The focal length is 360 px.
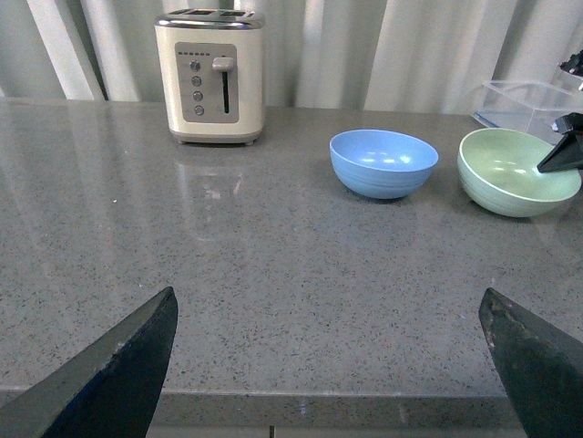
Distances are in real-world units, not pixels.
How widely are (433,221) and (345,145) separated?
0.506 feet

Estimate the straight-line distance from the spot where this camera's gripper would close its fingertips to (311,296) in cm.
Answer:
20.9

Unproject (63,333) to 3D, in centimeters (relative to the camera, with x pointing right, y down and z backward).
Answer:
(-16.8, 8.0, -26.5)

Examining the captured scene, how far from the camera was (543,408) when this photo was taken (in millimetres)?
79

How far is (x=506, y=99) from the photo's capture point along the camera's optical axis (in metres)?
0.696

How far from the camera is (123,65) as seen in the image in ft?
2.468

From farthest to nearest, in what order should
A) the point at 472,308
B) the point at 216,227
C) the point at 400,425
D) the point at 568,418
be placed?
the point at 216,227 > the point at 472,308 > the point at 400,425 > the point at 568,418

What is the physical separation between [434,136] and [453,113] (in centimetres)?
18.2

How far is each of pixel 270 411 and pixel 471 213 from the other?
337 millimetres

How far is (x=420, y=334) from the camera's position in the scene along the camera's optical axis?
0.908ft

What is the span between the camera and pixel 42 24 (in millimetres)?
703

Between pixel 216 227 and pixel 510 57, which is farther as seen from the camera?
pixel 510 57

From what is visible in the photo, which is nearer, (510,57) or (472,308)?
(472,308)

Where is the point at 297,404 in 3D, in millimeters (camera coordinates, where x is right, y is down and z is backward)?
(4, 117, -235)

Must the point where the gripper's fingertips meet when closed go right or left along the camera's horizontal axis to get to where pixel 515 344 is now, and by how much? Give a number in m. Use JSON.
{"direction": "right", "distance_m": 0.045}

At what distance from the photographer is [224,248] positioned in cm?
35.9

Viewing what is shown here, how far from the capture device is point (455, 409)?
0.238 m

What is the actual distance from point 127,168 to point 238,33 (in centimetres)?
24.0

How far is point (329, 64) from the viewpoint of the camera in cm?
75.5

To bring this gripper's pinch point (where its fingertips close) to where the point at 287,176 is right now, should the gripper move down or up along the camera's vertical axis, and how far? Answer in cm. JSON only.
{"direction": "up", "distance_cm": 8.7}

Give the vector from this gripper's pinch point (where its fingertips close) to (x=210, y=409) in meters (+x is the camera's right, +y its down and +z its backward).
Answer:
(-0.061, 0.099, -0.134)

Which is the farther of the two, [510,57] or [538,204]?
[510,57]

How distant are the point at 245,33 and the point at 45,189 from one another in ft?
1.078

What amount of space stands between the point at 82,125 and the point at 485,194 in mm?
666

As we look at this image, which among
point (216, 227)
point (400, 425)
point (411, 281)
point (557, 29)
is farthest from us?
point (557, 29)

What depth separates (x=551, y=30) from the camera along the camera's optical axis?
0.711 m

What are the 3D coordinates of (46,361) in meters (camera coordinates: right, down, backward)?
(-0.166, 0.093, -0.245)
